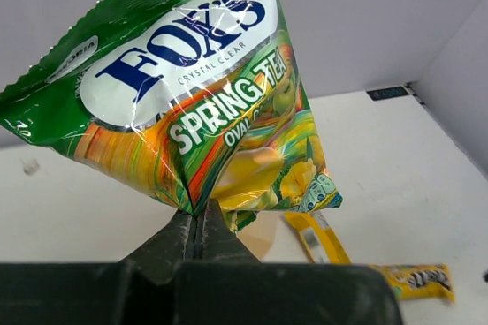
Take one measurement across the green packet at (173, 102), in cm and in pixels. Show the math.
Actual span: about 10.2 cm
Endpoints: (35, 144), (296, 66)
Span in the image = sqrt((296 - 35)^2 + (144 - 66)^2) = 272 px
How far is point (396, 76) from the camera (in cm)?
81.2
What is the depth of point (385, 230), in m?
0.592
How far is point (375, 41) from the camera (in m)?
0.694
